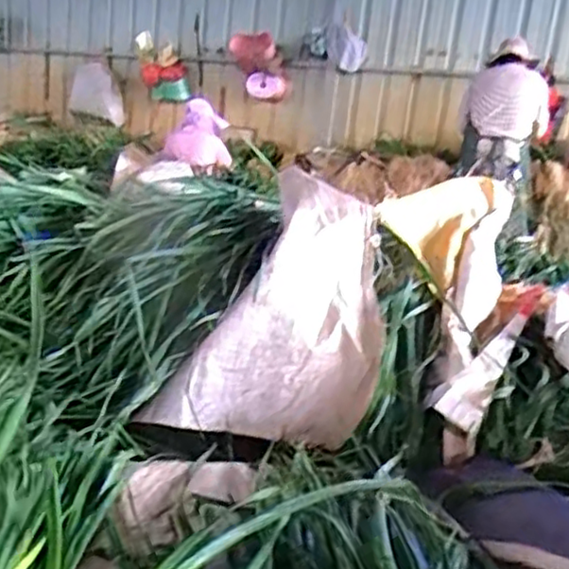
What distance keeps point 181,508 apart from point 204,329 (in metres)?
0.344

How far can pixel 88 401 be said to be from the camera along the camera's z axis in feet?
3.149

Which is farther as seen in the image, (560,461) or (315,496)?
(560,461)

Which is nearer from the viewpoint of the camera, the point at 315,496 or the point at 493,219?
the point at 315,496

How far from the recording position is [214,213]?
121.1 cm

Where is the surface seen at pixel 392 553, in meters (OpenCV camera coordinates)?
(0.086, 0.214, 0.550)

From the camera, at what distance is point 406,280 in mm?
1161

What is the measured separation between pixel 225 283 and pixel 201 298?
0.141 ft

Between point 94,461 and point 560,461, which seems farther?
point 560,461

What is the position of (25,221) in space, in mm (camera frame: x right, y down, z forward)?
(-464, -113, 1223)

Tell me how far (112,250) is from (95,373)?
20.0 cm

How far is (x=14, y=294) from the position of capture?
1.081 metres

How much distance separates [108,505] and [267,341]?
15.74 inches

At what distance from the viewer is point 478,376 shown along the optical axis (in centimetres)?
98.7

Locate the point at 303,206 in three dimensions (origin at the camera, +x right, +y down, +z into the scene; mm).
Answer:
(31, -125, 1123)

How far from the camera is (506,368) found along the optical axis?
102.4cm

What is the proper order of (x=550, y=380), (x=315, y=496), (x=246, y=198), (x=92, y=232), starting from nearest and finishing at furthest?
(x=315, y=496) → (x=550, y=380) → (x=92, y=232) → (x=246, y=198)

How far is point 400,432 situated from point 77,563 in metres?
0.516

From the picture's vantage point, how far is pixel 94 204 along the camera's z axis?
1218 millimetres

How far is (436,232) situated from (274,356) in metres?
0.422

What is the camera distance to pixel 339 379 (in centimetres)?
101.9

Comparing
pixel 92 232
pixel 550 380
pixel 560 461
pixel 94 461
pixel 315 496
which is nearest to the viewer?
pixel 315 496

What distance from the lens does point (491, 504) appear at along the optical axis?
73.3cm
